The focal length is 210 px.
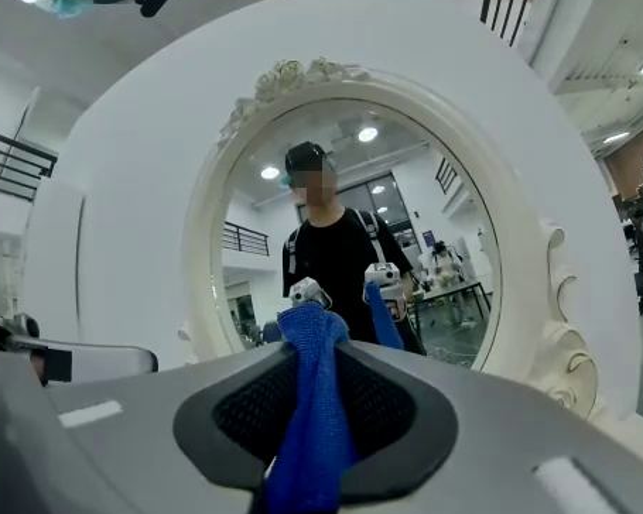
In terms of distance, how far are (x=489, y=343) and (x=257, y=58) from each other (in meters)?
0.741

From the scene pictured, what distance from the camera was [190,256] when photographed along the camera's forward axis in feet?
1.147

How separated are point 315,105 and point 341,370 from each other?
0.421 metres

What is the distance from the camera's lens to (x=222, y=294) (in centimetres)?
38.7

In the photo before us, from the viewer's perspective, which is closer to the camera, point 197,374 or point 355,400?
point 197,374

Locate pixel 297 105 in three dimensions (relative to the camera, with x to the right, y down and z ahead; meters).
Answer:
(-0.045, -0.285, 0.343)

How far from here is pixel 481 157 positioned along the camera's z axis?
22.4 cm

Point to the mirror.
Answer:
(348,222)

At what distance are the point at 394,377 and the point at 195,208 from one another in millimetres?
407

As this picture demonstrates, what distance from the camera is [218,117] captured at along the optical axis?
15.22 inches

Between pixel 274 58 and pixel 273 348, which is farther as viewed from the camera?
pixel 274 58

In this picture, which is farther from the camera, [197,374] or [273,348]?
[273,348]

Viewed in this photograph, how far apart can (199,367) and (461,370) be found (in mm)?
99

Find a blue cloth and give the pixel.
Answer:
(313,434)

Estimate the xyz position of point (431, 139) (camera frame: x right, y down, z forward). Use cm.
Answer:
(17.3, -17.9, 28.1)

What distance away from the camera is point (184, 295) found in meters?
0.358

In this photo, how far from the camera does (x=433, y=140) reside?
281 millimetres

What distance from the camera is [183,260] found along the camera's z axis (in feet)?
1.168

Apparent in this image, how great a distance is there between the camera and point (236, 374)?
0.237ft
